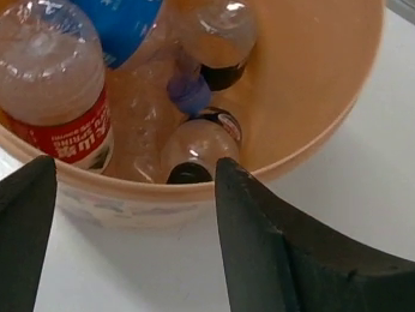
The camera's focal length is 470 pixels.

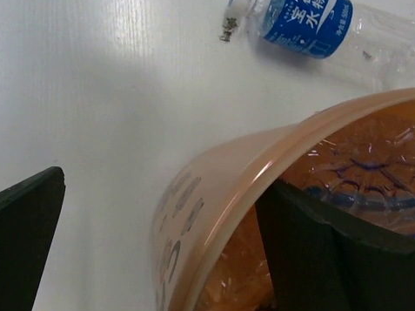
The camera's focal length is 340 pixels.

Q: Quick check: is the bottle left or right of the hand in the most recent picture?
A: Right.
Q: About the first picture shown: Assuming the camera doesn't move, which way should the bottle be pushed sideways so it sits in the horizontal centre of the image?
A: Right.
